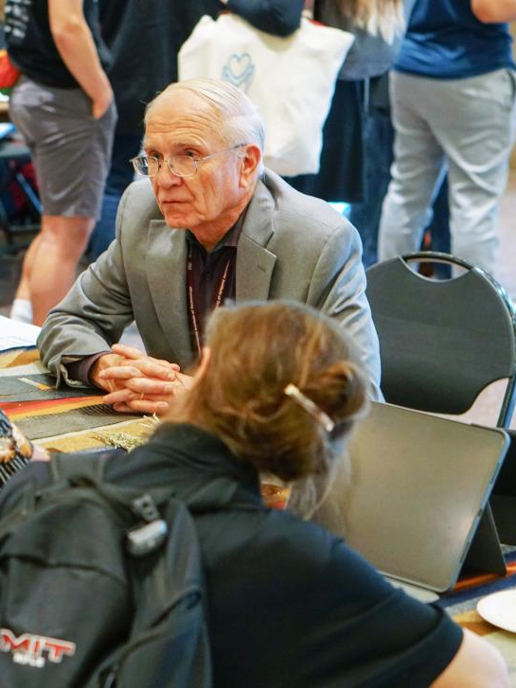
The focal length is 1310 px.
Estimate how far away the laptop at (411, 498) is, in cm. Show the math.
Endpoints: (454, 419), (391, 579)
Physical size ≈ 22.7 cm
Apparent size = sqrt((454 - 391)^2 + (579 - 419)^2) = 172 px
Distance from the camera = focal length * physical size / apparent size = 1310 * 22.7 / 172 = 172.9 cm
